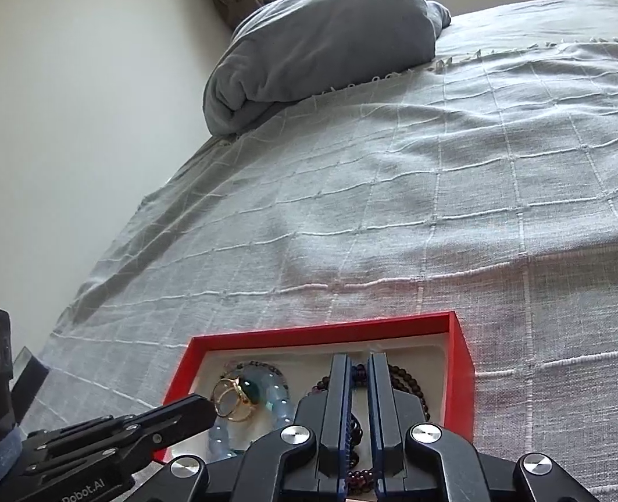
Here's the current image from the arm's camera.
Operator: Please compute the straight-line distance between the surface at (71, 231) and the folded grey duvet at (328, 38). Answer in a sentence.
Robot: From the surface at (71, 231) to the folded grey duvet at (328, 38) it is 115.6 cm.
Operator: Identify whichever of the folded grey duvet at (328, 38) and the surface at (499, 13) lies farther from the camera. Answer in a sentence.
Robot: Between the folded grey duvet at (328, 38) and the surface at (499, 13), the more distant from the lens is the surface at (499, 13).
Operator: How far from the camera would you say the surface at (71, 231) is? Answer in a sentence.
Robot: The surface at (71, 231) sits 118.4 cm from the camera.
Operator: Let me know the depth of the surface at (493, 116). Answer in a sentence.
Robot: The range from the camera to the surface at (493, 116) is 35.2 cm.
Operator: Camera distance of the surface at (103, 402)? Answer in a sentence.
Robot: The surface at (103, 402) sits 35.2 cm from the camera.
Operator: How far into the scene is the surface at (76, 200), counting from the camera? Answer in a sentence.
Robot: The camera is separated from the surface at (76, 200) by 120.7 cm.
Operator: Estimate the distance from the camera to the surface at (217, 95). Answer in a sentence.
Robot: Looking through the camera, the surface at (217, 95) is about 74.5 cm away.
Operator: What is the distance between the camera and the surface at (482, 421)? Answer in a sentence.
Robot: Looking through the camera, the surface at (482, 421) is about 15.1 cm away.
